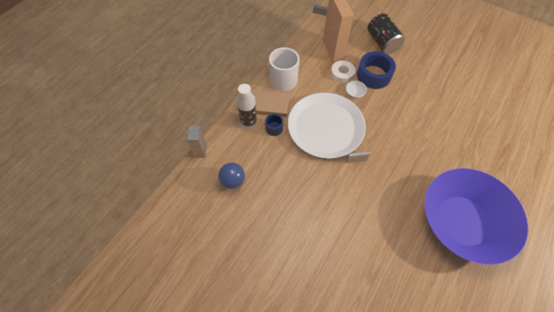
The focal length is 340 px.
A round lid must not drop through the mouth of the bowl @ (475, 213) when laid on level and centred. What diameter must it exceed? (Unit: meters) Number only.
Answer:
0.223
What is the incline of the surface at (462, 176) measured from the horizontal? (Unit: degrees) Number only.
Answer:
48
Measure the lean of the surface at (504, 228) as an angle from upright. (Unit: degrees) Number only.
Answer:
43
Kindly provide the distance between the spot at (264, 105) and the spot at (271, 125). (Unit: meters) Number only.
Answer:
0.061
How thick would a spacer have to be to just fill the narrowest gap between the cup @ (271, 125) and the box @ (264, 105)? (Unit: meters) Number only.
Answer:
0.017
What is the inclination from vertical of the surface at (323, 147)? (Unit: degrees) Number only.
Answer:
88
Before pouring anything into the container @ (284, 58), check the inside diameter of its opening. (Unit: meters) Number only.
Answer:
0.075
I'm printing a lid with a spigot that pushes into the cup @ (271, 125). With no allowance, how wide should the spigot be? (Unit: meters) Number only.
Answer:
0.041
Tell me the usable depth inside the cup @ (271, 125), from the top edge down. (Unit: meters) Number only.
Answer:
0.035
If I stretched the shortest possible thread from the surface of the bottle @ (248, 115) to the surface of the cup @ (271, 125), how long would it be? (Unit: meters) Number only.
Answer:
0.026
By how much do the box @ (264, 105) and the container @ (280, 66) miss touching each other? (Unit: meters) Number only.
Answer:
0.021
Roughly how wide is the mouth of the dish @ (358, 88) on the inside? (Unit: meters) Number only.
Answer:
0.056
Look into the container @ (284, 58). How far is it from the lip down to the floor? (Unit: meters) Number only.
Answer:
0.085
